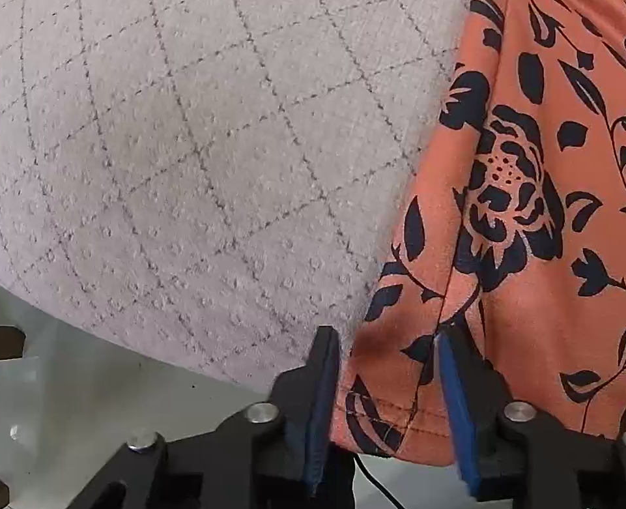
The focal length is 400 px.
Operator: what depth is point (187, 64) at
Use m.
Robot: 0.140 m
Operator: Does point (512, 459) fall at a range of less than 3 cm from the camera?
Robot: no
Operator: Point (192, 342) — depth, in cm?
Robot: 14.8 cm
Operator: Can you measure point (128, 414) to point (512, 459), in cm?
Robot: 71.2 cm
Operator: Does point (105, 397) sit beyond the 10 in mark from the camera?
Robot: yes
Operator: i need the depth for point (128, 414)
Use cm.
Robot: 62.0 cm
